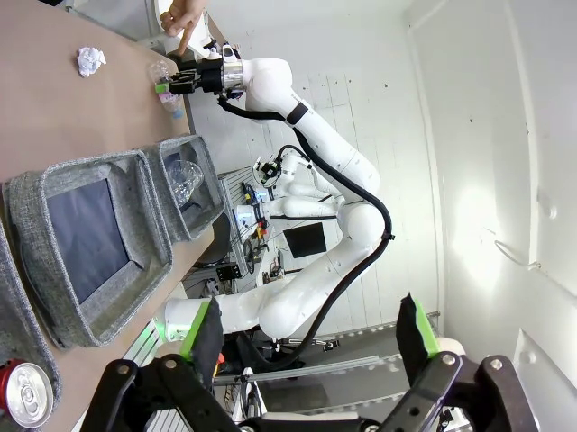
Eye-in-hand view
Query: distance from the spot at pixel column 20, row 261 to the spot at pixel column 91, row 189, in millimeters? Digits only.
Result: 200
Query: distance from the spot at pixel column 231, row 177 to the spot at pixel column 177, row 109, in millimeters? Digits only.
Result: 1264
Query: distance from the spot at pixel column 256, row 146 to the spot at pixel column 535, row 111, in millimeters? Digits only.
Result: 2647
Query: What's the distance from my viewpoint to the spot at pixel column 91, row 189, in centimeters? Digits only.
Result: 46.0
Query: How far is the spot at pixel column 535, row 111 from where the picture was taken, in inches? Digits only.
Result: 58.8
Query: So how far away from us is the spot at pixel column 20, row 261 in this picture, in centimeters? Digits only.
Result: 28.6
